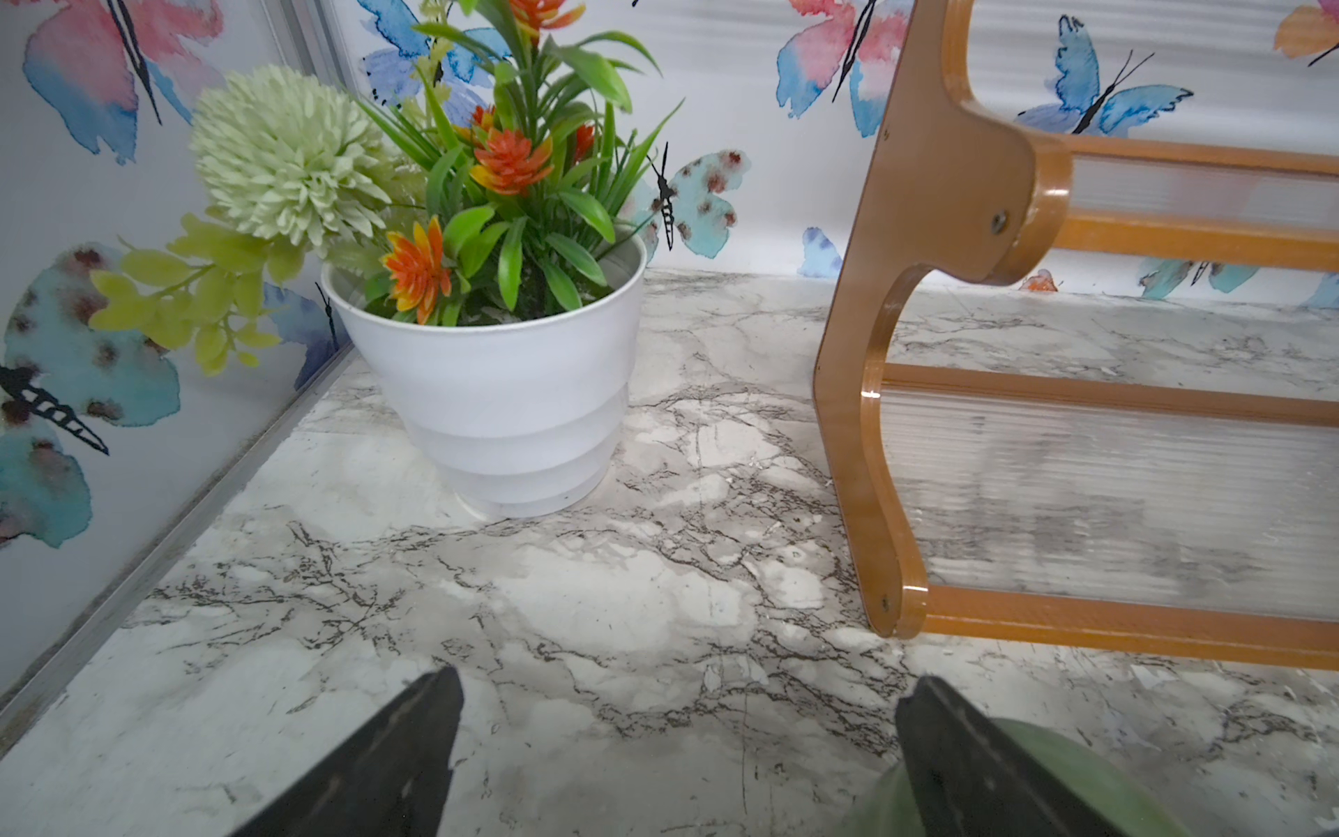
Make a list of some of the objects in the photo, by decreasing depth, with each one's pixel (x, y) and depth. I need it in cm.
- white plastic flower pot: [523, 419]; 18.9 cm
- artificial flower plant: [508, 213]; 17.2 cm
- brown wooden rack: [953, 187]; 17.1 cm

